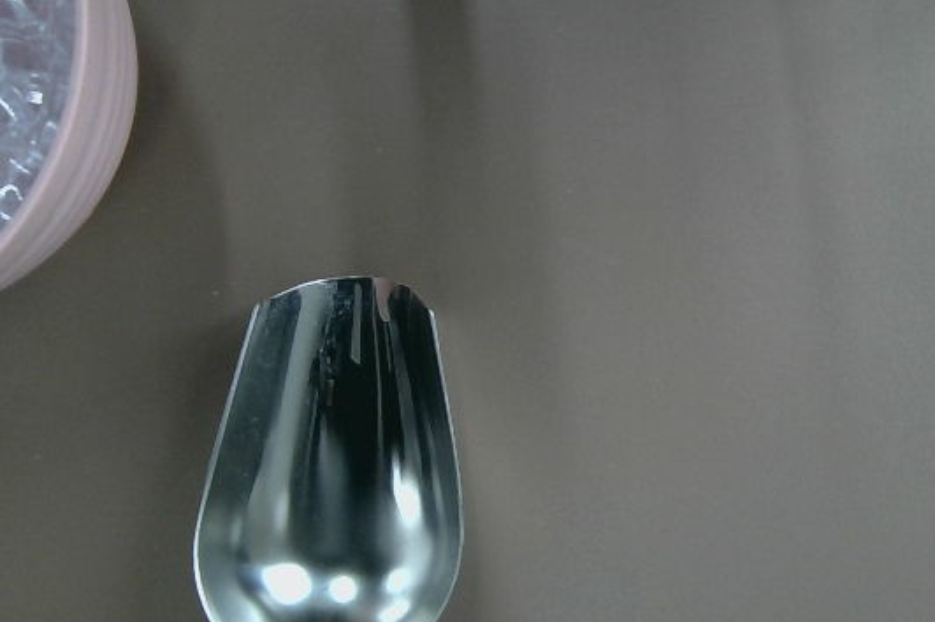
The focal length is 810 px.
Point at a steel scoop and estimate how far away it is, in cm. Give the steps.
Location: (331, 487)
Edges: (202, 495), (461, 495)
Span in pixels = 461 - 202 = 259 px
Real span: about 9.6 cm
Depth = focal length * real span / span in pixels = 810 * 9.6 / 259 = 30.0 cm
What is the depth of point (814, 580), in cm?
33.9
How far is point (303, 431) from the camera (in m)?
0.312
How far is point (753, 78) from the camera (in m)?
0.340
